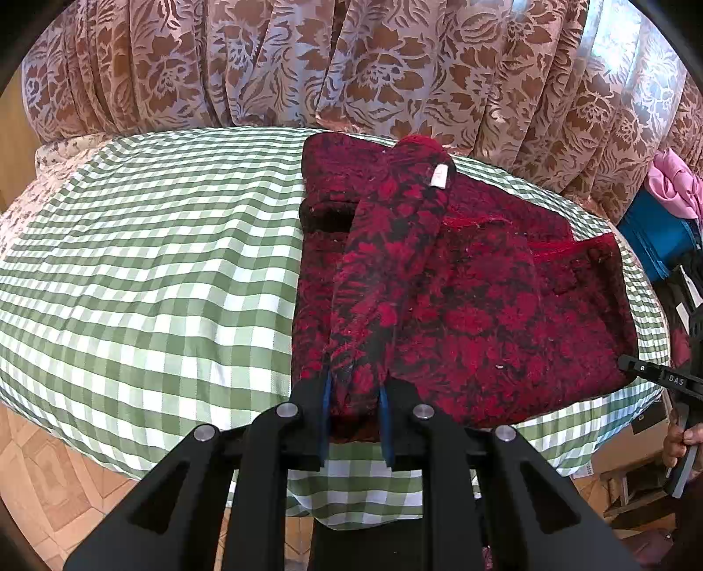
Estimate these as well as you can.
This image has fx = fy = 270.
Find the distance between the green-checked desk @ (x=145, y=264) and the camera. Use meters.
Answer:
0.210 meters.
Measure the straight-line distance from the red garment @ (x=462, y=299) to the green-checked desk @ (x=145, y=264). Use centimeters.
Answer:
27.9 centimeters
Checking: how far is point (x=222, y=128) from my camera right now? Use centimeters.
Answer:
Around 42.5 centimeters.
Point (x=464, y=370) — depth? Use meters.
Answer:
Approximately 0.137 meters.
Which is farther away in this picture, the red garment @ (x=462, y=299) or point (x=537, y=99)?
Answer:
My answer is point (x=537, y=99).
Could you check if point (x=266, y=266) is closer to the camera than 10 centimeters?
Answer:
nope
